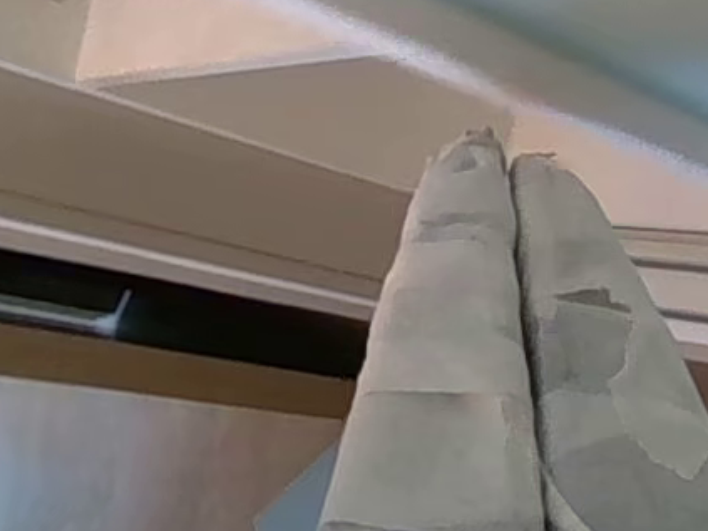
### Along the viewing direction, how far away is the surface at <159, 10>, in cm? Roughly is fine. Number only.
74

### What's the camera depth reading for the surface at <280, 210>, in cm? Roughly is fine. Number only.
98

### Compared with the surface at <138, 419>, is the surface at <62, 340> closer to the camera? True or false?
true

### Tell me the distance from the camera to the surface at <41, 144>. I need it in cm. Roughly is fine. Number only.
86

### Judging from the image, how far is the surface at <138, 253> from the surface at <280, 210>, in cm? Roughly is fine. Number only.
13

